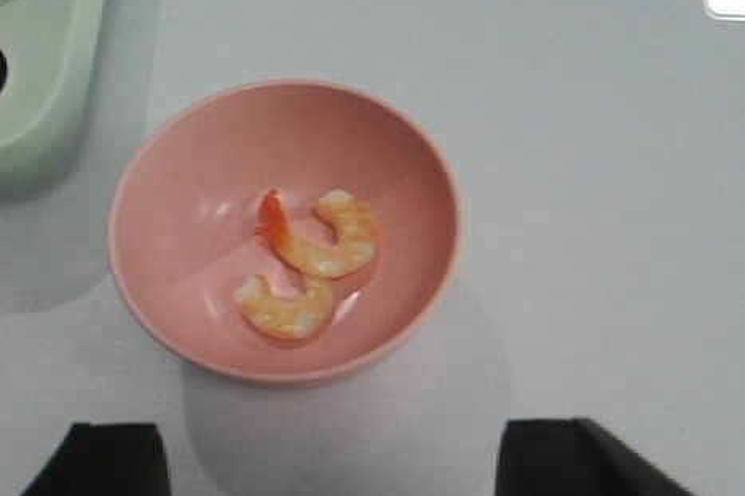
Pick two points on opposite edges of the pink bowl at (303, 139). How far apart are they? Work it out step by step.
Physical span ≈ 13.1 cm
Edges: (110, 233), (458, 233)
Apparent span = 458 − 110 = 348 px
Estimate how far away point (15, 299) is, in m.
0.356
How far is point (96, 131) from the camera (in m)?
0.398
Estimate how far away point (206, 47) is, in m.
0.422
